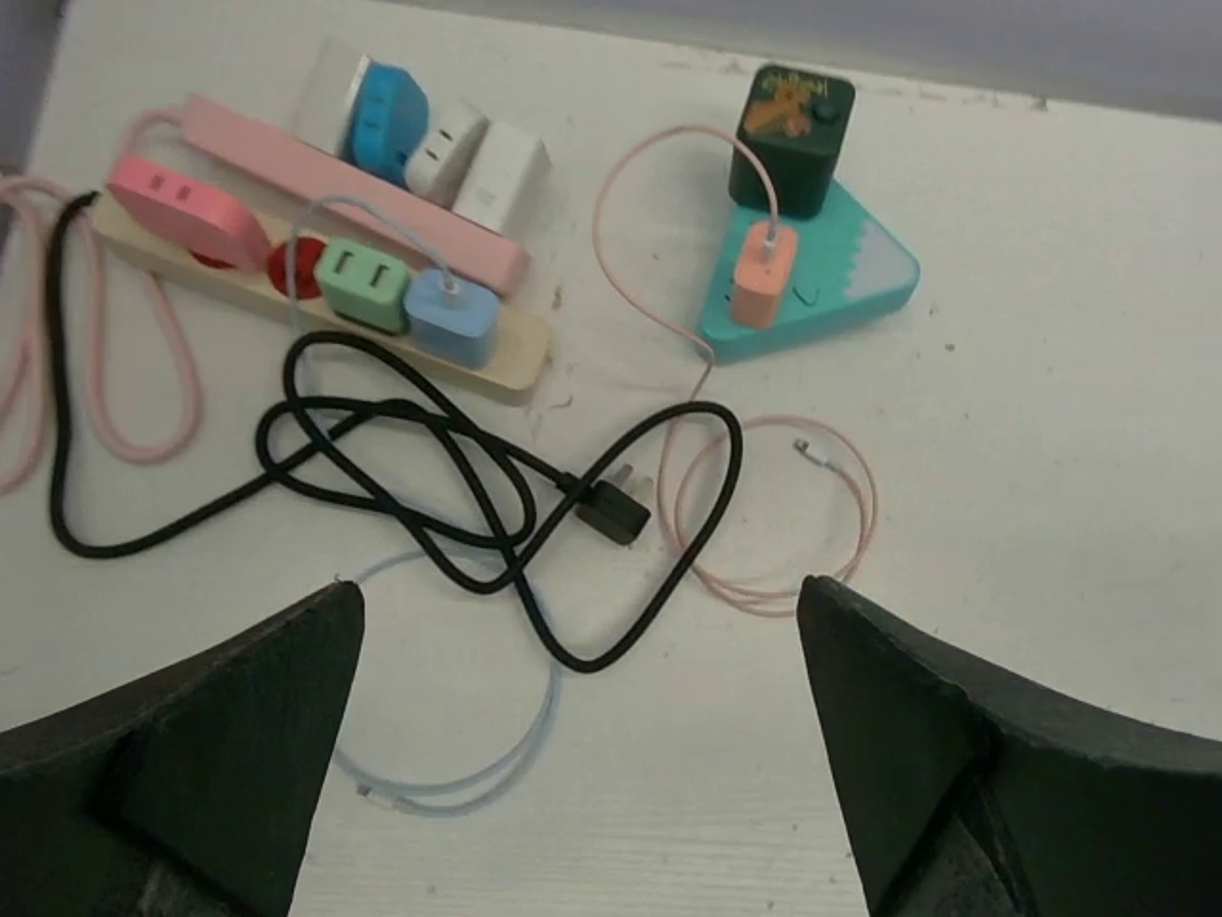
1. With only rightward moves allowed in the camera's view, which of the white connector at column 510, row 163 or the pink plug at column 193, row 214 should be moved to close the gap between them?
the pink plug
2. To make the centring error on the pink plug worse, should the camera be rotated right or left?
right
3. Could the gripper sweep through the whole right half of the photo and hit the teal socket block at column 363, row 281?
no
